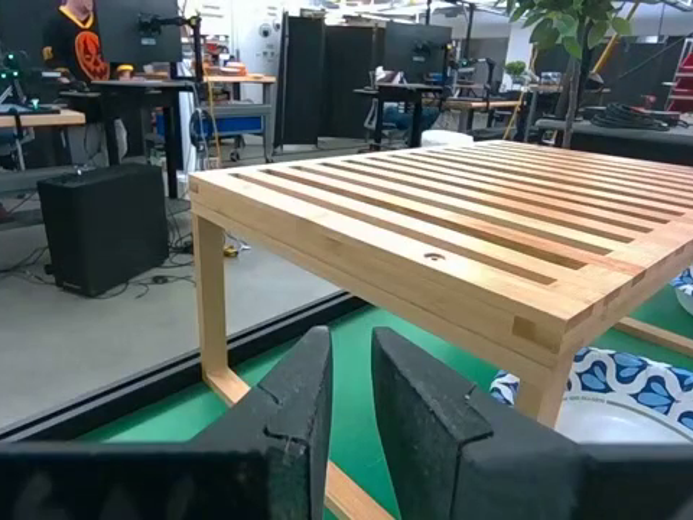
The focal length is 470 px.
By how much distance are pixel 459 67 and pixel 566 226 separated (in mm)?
4830

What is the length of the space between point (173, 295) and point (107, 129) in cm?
113.8

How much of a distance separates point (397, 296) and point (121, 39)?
2.848m

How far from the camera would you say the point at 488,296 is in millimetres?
157

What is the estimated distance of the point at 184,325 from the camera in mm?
1929

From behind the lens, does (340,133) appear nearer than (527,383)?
No

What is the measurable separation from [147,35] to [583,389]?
2.917 metres

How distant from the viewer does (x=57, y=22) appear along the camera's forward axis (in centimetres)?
220.7

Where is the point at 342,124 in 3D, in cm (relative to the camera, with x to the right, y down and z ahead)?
(-5.4, -158.1, 551.1)

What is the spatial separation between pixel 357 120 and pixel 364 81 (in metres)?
0.425

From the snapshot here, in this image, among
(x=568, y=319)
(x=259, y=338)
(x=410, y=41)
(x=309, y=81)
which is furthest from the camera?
(x=309, y=81)

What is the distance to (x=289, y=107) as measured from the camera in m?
5.358

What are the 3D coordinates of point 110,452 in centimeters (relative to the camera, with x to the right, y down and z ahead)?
(-1.8, 1.5, 3.4)

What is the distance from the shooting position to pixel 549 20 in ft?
1.817

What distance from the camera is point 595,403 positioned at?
362mm

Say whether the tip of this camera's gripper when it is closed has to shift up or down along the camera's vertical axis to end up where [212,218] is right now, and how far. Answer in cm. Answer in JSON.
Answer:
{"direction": "up", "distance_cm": 4.5}

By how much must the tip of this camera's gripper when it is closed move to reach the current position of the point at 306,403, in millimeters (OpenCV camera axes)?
(-7, 1, -41)

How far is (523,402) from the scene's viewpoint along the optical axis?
16.0 cm

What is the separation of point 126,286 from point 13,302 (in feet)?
1.596

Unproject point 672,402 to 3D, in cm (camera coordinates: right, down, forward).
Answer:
(23.0, 10.1, 34.7)

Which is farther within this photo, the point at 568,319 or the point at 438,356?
the point at 438,356

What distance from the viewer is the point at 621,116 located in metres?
1.085

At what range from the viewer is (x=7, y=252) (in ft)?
8.025

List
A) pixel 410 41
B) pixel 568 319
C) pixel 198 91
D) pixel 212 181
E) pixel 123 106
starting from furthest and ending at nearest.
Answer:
pixel 410 41, pixel 198 91, pixel 123 106, pixel 212 181, pixel 568 319

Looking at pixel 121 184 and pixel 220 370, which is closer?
pixel 220 370

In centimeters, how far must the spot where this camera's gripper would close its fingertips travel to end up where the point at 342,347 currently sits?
32.1

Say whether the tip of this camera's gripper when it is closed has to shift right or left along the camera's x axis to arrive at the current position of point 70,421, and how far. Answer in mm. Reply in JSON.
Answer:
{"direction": "left", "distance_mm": 187}
